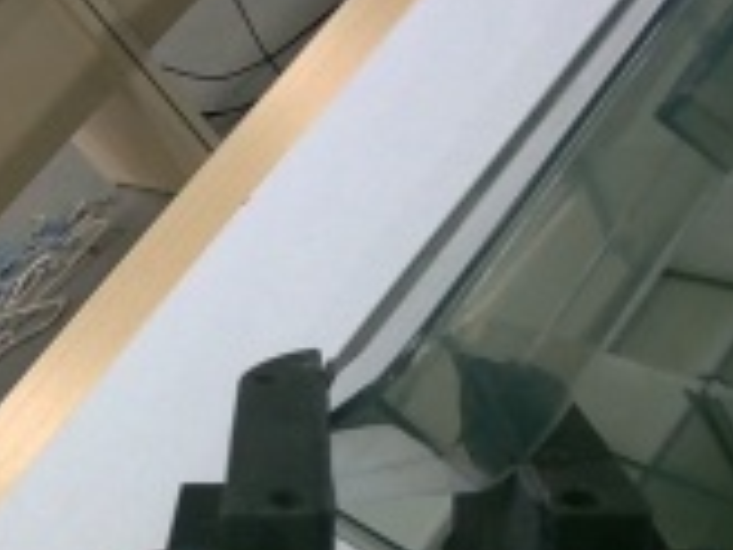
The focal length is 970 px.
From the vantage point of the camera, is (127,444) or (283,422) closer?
(283,422)

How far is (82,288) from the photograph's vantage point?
191.7 cm

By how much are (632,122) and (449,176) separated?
19.9 centimetres

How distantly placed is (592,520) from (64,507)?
25.9 cm

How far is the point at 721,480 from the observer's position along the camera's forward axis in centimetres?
16.3

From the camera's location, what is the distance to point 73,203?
7.312ft

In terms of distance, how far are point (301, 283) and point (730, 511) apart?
6.87 inches

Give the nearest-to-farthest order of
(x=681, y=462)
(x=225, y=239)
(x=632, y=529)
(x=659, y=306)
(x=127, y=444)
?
(x=632, y=529), (x=681, y=462), (x=659, y=306), (x=127, y=444), (x=225, y=239)

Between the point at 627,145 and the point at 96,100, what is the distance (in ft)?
5.203

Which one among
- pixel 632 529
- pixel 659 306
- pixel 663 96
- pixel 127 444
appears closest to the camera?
pixel 632 529

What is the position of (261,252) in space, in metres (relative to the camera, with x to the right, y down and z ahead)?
(-0.037, -0.007, 0.342)

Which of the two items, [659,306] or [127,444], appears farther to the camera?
[127,444]

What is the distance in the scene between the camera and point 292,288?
12.47 inches

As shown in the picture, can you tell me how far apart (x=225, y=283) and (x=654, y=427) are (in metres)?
0.204

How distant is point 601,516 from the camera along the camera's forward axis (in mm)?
77

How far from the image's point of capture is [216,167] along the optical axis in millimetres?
461

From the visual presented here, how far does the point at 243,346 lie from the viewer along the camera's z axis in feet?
1.019

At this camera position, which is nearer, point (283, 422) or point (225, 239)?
point (283, 422)

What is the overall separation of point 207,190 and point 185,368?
0.490ft

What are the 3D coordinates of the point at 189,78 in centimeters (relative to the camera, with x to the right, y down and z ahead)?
(-40.0, -43.9, 220.9)

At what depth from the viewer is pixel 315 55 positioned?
0.484 metres

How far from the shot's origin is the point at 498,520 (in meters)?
0.091

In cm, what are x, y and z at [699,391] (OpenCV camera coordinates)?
(5.2, 1.8, 15.3)
